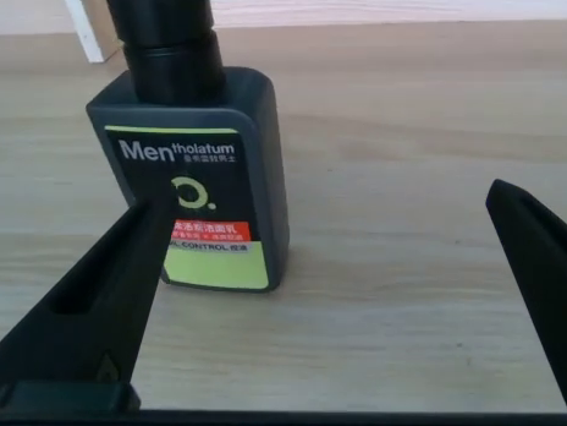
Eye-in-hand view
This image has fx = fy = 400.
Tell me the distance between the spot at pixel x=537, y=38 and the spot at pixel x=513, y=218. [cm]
approximately 40.5 centimetres

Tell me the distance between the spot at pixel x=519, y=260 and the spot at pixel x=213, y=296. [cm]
approximately 14.2 centimetres

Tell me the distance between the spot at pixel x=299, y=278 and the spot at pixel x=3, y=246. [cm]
approximately 17.6 centimetres

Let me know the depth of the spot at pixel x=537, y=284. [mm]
approximately 91 millimetres

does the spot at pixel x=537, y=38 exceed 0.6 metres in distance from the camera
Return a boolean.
false

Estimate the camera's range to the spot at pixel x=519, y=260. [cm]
approximately 9.9 centimetres

